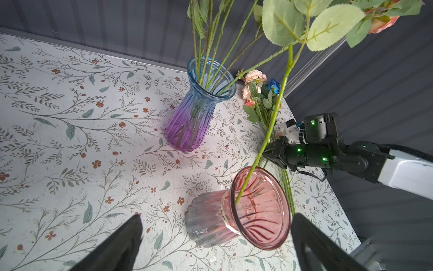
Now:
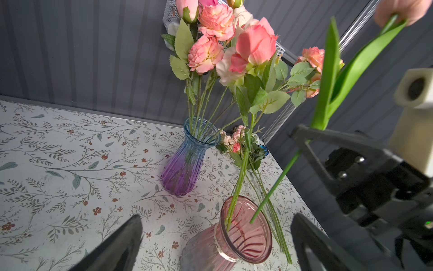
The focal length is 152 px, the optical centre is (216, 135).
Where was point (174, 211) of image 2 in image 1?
[180, 167]
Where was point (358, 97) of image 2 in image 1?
out of view
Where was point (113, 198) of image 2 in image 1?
[113, 151]
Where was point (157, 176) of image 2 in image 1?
[161, 129]
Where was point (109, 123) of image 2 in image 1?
[101, 62]
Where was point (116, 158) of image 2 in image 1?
[113, 106]
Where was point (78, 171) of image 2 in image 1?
[71, 120]
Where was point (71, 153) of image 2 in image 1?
[60, 98]
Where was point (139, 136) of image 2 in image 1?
[138, 81]
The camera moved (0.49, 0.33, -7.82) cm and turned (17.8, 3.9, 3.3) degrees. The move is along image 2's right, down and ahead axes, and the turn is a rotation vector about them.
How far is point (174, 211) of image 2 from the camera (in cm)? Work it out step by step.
In image 1: (180, 167)
Lens distortion: small, but non-square pixels can throw off triangulation
Depth by eye ≈ 43.1 cm
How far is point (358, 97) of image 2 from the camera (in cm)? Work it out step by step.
In image 1: out of view, so can't triangulate
Depth by eye ≈ 66.7 cm
